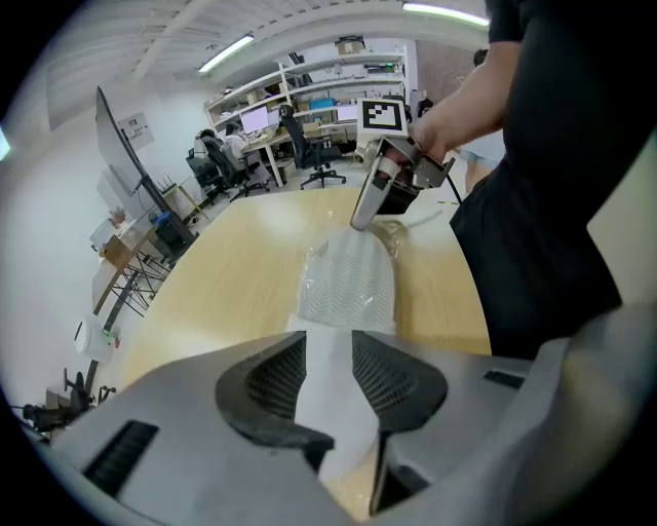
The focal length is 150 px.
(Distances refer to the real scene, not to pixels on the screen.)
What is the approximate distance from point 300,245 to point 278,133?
9.327 ft

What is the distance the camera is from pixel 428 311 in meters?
0.17

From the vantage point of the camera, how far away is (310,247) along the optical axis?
26.9 centimetres

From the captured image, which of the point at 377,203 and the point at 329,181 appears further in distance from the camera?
the point at 329,181

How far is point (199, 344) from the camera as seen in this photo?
173mm

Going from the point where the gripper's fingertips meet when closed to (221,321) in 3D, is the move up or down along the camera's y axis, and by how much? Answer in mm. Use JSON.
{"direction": "down", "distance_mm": 42}

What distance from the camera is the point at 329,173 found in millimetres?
2149

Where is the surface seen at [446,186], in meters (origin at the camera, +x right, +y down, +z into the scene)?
(1.619, -0.996, 1.753)

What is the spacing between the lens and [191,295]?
0.770 feet

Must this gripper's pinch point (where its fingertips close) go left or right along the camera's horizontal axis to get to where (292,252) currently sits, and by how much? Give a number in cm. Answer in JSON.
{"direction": "left", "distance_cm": 7.4}

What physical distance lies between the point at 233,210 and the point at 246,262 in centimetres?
26.9

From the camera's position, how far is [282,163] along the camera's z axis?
252.0 centimetres

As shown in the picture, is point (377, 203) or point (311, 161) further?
point (311, 161)

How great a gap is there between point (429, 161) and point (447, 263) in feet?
0.50

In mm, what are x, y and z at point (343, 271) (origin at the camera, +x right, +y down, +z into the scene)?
(16, 16, 181)

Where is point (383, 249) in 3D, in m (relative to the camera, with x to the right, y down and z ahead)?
(0.072, -0.012, 0.203)

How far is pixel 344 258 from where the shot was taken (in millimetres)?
192

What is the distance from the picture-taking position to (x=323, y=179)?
6.739 ft

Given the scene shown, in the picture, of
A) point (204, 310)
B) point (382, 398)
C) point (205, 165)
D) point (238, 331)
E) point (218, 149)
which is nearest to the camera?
point (382, 398)

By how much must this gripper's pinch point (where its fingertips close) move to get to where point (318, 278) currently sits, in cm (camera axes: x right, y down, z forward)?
(-2.1, -2.8, 7.1)

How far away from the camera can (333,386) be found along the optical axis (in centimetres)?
13.4

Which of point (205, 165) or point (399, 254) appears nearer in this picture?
point (399, 254)

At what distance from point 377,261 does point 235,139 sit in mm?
2659

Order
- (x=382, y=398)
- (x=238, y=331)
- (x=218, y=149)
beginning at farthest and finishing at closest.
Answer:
(x=218, y=149) > (x=238, y=331) > (x=382, y=398)

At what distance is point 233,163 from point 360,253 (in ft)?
8.29

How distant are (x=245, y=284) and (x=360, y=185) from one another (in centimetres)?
213.1

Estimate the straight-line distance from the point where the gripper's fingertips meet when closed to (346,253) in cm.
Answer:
10.5
